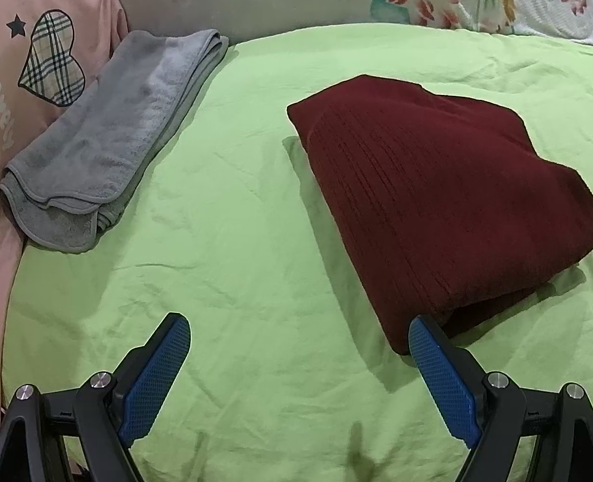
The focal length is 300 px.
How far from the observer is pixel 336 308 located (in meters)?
0.226

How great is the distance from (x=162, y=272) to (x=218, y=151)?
18.0cm

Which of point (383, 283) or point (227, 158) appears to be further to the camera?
point (227, 158)

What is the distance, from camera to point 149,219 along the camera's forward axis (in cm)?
33.3

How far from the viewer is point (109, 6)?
431 mm

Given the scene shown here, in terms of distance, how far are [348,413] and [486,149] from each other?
0.221 metres

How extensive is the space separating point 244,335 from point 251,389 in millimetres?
43

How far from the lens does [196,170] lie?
36.5 cm

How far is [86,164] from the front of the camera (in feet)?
1.136

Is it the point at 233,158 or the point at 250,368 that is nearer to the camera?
the point at 250,368

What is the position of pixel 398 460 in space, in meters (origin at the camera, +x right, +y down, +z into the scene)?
(0.066, 0.143, 0.153)

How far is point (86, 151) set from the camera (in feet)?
1.217

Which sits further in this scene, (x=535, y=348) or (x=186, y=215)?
(x=186, y=215)

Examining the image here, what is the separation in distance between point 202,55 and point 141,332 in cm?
48.0

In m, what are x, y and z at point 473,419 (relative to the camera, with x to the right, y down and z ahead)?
(0.047, 0.048, 0.061)

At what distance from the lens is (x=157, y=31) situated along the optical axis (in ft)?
1.700

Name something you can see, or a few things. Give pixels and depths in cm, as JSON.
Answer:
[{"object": "folded grey towel", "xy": [117, 138], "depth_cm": 38.0}]

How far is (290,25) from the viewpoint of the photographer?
51.5 centimetres
